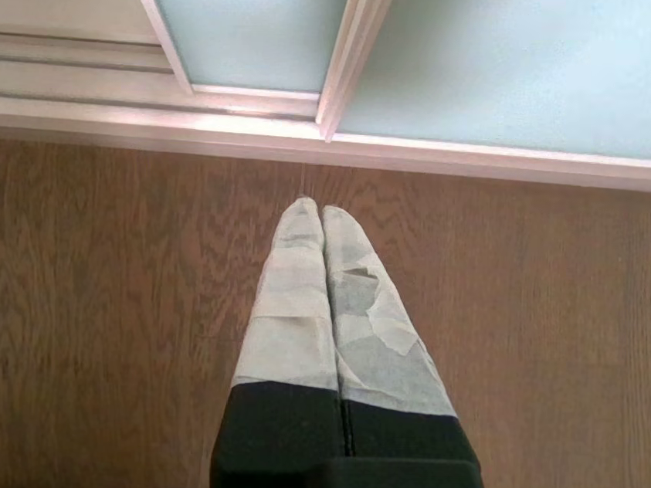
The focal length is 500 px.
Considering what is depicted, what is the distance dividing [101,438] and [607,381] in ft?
2.098

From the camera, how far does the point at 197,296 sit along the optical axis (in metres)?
0.600

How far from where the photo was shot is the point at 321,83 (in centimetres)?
50.7

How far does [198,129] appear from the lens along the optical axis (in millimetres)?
543

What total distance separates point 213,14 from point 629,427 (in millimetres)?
691

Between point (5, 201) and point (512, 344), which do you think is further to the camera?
point (512, 344)

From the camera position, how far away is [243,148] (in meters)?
0.594

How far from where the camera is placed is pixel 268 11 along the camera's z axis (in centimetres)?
37.6

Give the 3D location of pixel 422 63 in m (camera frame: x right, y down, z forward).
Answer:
(0.074, -0.140, 0.394)

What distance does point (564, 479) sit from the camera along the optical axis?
0.649 meters

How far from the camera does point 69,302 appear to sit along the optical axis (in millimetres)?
576

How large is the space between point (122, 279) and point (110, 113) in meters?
0.199

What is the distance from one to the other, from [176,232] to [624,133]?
49.5cm

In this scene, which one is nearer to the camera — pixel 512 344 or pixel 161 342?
pixel 161 342

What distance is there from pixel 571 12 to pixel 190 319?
481 millimetres

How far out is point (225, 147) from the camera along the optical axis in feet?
1.935

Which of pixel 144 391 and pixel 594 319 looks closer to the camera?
pixel 144 391

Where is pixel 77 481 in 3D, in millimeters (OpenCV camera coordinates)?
(-298, 286, 561)

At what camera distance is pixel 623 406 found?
67.0 cm

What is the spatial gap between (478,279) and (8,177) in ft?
1.996

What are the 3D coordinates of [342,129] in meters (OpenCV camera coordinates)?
(0.017, -0.124, 0.544)
